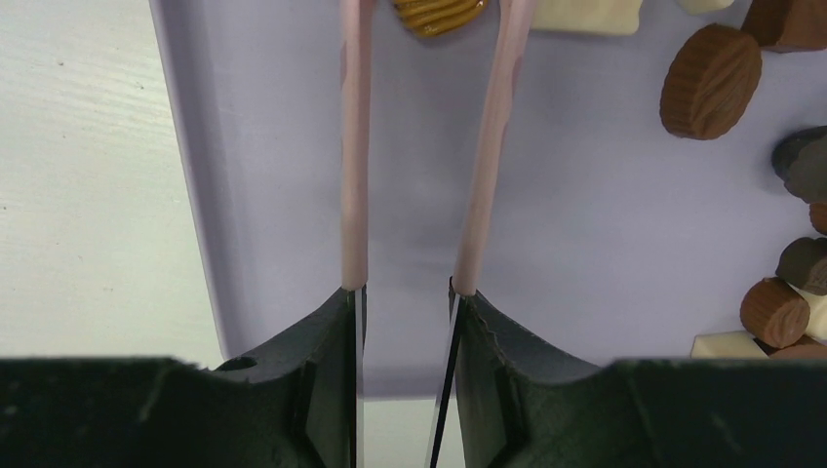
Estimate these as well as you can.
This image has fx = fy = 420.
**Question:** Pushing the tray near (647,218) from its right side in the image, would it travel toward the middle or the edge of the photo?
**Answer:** the middle

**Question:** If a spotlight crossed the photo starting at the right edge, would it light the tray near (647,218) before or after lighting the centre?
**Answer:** before

